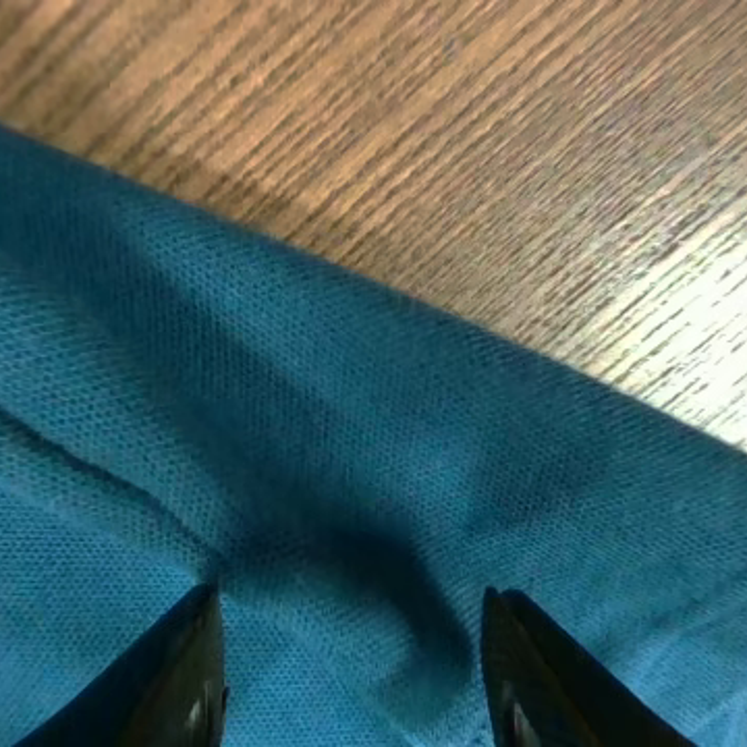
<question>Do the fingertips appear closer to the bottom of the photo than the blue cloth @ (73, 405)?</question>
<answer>yes</answer>
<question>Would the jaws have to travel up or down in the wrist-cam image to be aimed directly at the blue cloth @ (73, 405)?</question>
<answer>up</answer>
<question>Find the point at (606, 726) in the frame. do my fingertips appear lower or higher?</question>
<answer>higher</answer>
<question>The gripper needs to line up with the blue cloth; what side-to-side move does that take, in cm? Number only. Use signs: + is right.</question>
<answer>-4.1</answer>
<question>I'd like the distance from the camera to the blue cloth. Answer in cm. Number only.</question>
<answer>9.3</answer>
